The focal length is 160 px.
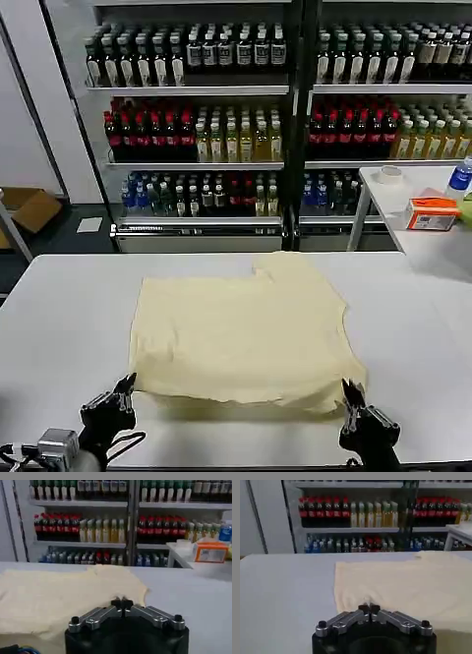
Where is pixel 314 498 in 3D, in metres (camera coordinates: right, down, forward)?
(-0.365, -0.600, 1.384)

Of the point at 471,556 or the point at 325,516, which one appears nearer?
the point at 471,556

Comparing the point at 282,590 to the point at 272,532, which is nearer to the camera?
the point at 282,590

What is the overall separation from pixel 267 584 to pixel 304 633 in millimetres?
235

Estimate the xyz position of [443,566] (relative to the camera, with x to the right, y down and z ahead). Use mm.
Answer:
(321, -1, 562)

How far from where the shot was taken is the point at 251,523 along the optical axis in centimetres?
193.3

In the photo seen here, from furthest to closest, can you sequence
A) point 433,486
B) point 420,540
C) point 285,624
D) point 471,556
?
point 420,540
point 433,486
point 471,556
point 285,624

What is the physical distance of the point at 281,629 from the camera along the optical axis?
1.021 ft

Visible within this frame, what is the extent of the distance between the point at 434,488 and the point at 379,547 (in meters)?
0.81

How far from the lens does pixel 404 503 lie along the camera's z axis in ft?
4.18

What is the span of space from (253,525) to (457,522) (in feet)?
7.42

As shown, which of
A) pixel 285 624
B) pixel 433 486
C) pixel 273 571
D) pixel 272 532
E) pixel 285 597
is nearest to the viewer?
pixel 285 624

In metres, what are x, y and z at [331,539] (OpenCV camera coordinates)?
(-0.234, -0.260, 1.504)

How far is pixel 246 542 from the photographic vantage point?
6.671 feet

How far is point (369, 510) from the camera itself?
134.8 cm

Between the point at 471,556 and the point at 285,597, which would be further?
the point at 471,556

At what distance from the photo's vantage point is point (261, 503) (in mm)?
1843

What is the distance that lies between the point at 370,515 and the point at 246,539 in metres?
1.66

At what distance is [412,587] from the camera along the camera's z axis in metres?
0.45

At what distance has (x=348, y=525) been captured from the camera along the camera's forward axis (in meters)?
1.39

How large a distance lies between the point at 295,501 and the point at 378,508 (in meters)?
0.69

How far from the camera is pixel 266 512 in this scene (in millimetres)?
1885

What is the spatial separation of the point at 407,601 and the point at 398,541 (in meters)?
1.15
